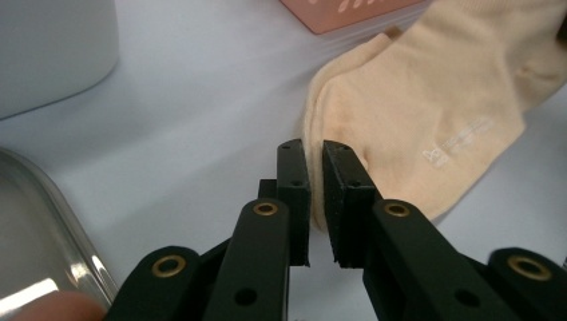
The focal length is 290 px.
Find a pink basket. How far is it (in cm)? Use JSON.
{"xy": [325, 15], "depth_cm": 18.0}
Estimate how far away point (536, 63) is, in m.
0.168
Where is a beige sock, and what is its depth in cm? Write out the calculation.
Location: (424, 109)
Edges: (396, 43), (487, 165)
Size in the image = √((487 − 396)² + (165 − 43)²) = 152 px
Actual size ≈ 9.4 cm
Depth = focal length × actual size ÷ size in the image = 290 × 9.4 ÷ 152 = 17.9 cm
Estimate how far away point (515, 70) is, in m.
0.173
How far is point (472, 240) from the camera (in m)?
0.142
